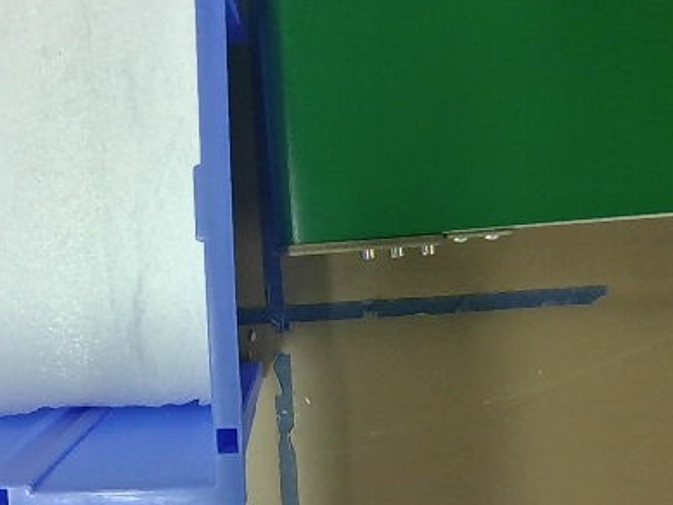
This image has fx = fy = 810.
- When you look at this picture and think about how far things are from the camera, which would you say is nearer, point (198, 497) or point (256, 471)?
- Point (198, 497), I think.
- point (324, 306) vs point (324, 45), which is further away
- Point (324, 306) lies farther out.
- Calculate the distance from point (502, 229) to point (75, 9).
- It's about 25.0 centimeters.
